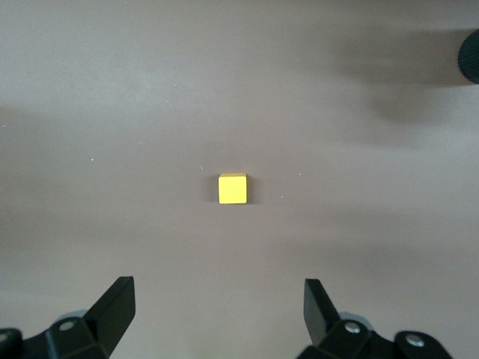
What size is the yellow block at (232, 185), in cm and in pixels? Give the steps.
Physical size ≈ 5.4 cm
Edges: (232, 173), (232, 203)
Apparent size = 203 - 173 = 30 px
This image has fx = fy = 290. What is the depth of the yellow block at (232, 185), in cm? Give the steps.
Distance from the camera = focal length × physical size / apparent size = 290 × 5.4 / 30 = 52.2 cm
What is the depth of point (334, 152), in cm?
55.3
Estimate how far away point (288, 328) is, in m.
0.62
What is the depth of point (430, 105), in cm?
53.0
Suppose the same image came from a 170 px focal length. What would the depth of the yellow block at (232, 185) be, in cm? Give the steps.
Distance from the camera = focal length × physical size / apparent size = 170 × 5.4 / 30 = 30.6 cm
